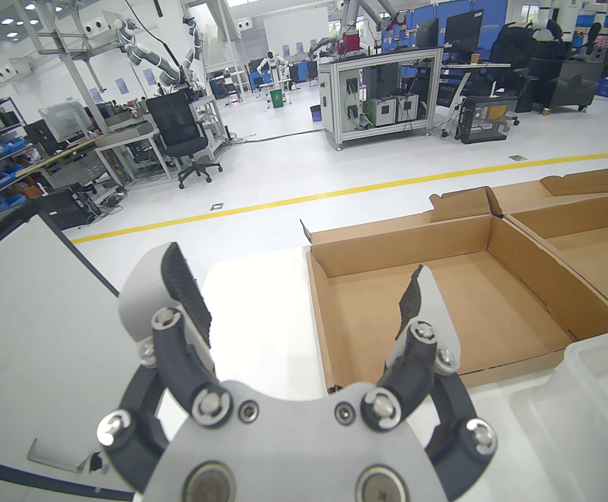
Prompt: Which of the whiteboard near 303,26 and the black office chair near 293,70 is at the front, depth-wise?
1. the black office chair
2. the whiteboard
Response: 2

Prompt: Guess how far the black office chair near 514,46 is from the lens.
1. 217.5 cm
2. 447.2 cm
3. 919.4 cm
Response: 1

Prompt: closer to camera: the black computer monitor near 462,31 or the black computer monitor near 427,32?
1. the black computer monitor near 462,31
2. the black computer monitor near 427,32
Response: 1

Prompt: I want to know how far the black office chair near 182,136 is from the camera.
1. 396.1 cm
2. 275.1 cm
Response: 2

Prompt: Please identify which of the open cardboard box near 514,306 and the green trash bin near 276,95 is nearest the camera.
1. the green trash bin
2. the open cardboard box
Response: 2

